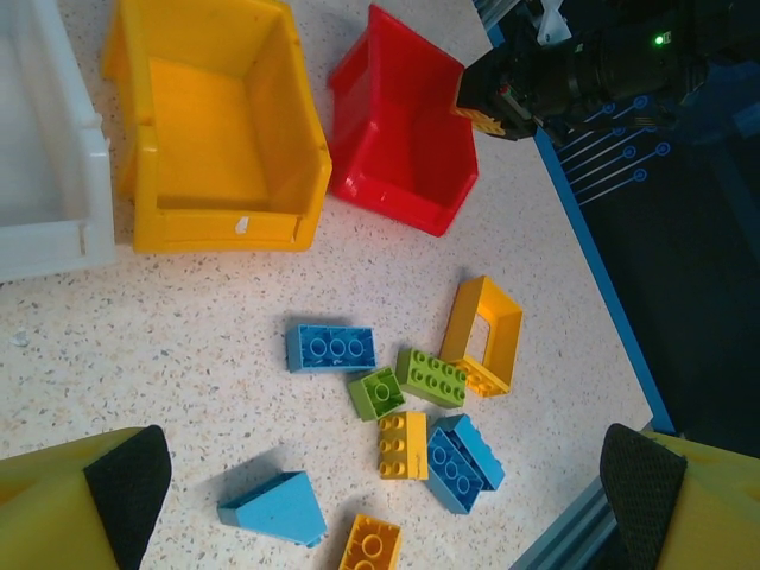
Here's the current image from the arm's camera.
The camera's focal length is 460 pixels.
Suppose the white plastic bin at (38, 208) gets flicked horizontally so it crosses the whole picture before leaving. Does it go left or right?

Right

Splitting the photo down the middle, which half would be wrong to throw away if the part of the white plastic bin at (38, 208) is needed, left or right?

Left

